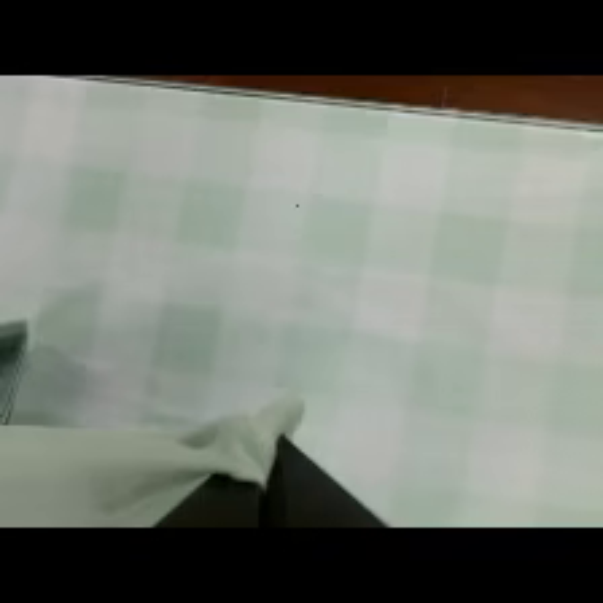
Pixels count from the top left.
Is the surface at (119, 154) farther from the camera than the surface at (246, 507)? Yep.
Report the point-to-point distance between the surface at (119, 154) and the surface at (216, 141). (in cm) About 6.5 cm.
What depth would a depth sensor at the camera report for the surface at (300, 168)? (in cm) Its depth is about 39.4 cm.
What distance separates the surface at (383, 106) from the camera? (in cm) It's roughly 39.6 cm from the lens.
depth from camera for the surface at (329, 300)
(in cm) About 38.1 cm.
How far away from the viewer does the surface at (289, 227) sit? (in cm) Looks like 39.0 cm.
